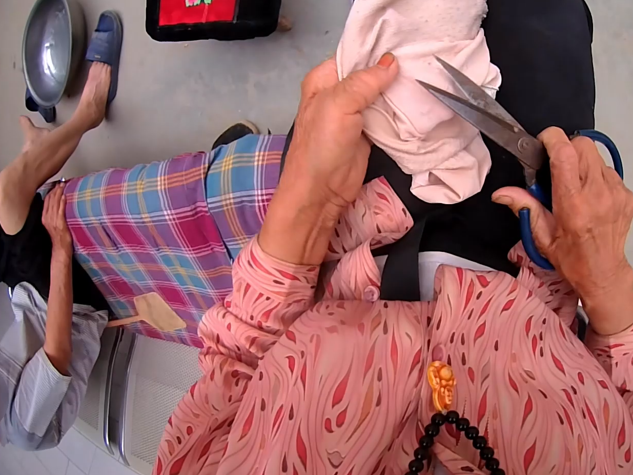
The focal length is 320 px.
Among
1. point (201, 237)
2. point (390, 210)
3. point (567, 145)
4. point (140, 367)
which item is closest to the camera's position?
point (567, 145)

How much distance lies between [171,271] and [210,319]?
14.34 inches

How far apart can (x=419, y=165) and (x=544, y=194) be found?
0.10 metres

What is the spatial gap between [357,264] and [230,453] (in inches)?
6.41

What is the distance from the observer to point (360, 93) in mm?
173

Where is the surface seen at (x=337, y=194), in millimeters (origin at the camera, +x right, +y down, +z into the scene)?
(13, -28, 203)

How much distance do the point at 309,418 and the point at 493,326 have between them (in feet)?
0.45

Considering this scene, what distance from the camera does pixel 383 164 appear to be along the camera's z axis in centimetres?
24.4

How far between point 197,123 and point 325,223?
2.289 feet

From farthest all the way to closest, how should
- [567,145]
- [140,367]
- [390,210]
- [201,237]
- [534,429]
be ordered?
[140,367]
[201,237]
[390,210]
[567,145]
[534,429]

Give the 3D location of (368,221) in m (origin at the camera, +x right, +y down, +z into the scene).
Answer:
(0.044, -0.013, 0.267)

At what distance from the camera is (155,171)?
0.43 m

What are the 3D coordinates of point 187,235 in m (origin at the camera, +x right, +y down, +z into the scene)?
(-0.206, -0.003, 0.473)

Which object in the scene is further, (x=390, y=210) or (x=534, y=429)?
(x=390, y=210)

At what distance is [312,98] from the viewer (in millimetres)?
179

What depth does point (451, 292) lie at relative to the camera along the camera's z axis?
18.2 cm

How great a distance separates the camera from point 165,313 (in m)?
0.68

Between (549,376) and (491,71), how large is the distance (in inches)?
9.01

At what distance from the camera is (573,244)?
0.17 meters

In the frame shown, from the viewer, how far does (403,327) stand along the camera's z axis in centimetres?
18.1

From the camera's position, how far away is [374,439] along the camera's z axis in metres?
0.14

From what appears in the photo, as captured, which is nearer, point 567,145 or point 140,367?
point 567,145
